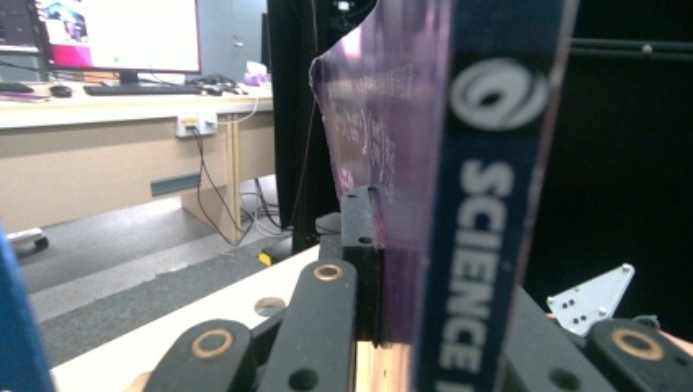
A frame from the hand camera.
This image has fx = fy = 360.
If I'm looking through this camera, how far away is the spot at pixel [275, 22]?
Close to 139.0 centimeters.
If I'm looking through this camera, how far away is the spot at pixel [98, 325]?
Close to 126.1 centimeters.
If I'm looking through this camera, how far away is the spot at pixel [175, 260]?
Close to 166.8 centimeters.
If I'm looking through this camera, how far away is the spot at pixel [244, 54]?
Close to 512.6 centimeters.
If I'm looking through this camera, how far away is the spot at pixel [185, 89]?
Close to 160.9 centimeters.
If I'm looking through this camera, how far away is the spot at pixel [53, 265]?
Close to 154.2 centimeters.
